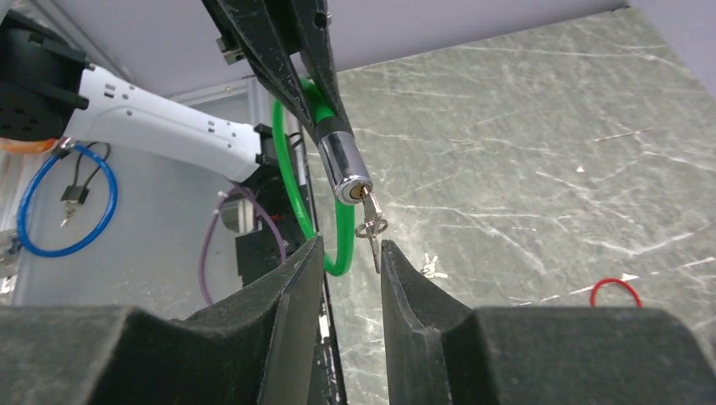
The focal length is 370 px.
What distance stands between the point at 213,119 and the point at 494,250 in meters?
0.429

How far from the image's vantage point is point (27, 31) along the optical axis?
1.060 ft

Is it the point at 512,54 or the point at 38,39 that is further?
the point at 512,54

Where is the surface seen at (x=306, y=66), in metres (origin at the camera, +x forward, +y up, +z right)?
(0.226, 0.083, -0.036)

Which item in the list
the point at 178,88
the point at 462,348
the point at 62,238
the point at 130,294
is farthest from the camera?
the point at 178,88

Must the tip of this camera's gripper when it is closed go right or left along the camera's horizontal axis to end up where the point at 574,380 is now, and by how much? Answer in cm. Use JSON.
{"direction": "right", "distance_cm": 2.3}

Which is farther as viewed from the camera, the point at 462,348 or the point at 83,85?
the point at 83,85

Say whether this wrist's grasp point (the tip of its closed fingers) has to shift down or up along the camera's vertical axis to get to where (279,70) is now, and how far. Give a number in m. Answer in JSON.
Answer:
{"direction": "up", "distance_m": 0.095}

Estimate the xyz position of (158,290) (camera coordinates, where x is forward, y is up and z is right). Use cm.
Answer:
(56.7, -14.0, -32.1)

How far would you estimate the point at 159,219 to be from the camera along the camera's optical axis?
0.621 m

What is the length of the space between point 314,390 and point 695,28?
34.03 inches

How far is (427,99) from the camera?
26.87 inches

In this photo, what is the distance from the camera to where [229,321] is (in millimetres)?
68

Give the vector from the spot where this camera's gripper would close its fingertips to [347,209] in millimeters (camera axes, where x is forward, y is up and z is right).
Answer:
(84, 13, -5)

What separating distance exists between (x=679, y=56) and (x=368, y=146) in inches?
23.55

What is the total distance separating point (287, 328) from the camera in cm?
8.2

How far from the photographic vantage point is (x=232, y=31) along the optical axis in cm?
22.2

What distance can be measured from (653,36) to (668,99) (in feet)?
0.505

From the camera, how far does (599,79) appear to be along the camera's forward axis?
0.665m

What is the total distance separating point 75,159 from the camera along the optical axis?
69.2 centimetres

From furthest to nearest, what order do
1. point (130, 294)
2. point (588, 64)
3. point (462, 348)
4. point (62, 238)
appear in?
point (588, 64), point (62, 238), point (130, 294), point (462, 348)

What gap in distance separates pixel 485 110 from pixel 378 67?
8.97 inches

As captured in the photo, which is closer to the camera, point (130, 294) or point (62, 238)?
point (130, 294)

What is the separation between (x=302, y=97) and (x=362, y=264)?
371 mm

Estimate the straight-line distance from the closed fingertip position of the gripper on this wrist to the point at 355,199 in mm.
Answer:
46

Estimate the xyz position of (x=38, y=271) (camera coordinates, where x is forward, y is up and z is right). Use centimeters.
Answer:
(60.3, -11.7, -54.3)

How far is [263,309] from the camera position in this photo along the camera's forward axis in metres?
0.077
